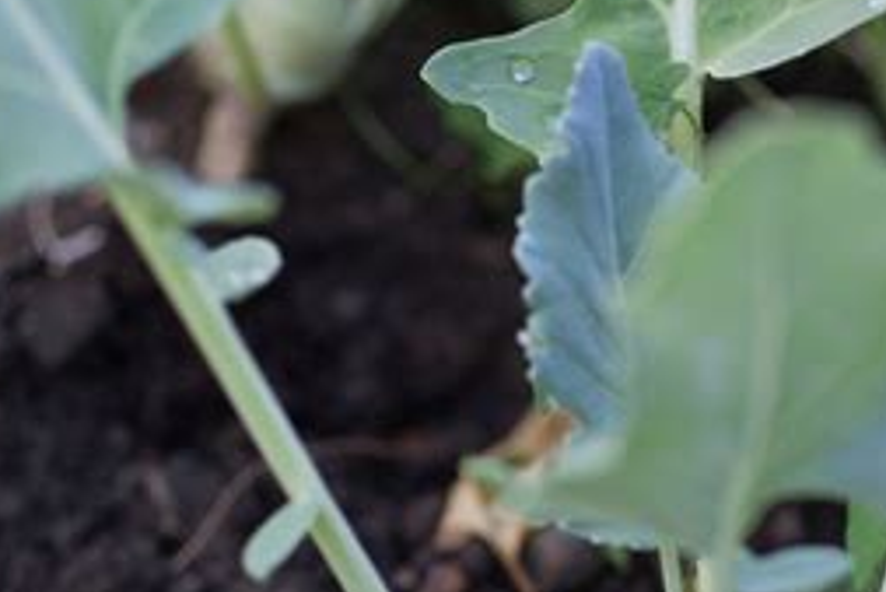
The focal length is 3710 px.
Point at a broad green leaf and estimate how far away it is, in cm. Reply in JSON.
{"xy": [772, 345], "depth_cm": 67.9}
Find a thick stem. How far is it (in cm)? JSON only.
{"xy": [327, 520], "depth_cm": 79.3}
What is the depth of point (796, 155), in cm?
66.0
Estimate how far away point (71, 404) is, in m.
1.095
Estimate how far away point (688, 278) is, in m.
0.668
